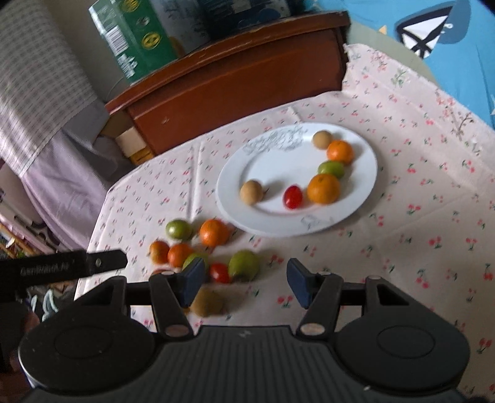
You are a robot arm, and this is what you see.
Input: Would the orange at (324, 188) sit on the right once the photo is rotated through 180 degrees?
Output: no
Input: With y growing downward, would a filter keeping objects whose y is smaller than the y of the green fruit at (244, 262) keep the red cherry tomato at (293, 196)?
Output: yes
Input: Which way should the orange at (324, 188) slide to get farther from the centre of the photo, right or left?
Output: right
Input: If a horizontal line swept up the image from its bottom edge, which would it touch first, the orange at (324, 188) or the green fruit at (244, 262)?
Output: the green fruit
